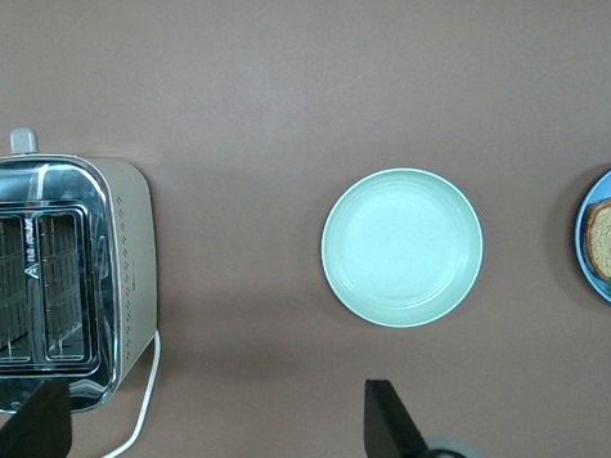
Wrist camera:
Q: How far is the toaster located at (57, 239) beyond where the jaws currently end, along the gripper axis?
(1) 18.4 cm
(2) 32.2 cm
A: 2
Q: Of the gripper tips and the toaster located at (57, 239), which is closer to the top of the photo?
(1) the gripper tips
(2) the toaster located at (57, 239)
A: 2
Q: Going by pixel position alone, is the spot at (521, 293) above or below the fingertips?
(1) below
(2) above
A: 2
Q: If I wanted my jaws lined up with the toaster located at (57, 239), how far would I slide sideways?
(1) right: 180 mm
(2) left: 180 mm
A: 2
